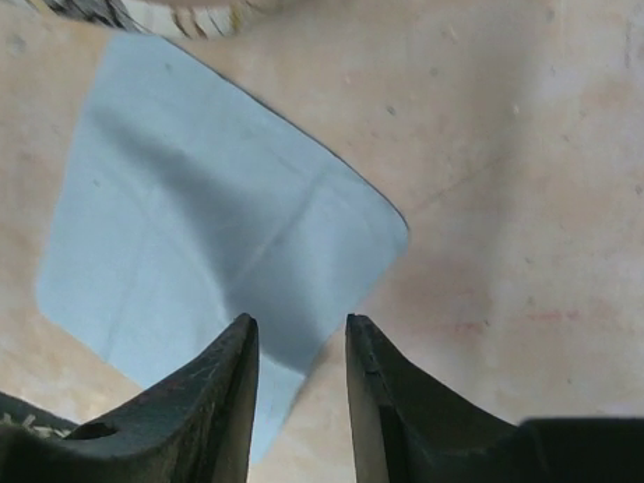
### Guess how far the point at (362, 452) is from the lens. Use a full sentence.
The point at (362, 452) lies at roughly 10.4 cm from the camera.

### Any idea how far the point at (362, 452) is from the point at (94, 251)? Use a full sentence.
A straight line from the point at (362, 452) to the point at (94, 251) would be 16.6 cm long.

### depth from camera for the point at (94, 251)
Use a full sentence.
As far as I can tell, the point at (94, 251) is 22.8 cm from the camera.

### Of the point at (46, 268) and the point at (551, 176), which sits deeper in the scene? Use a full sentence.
When the point at (46, 268) and the point at (551, 176) are compared by camera distance, the farther is the point at (46, 268).

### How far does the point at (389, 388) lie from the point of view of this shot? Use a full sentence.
The point at (389, 388) has a depth from the camera of 9.3 cm.

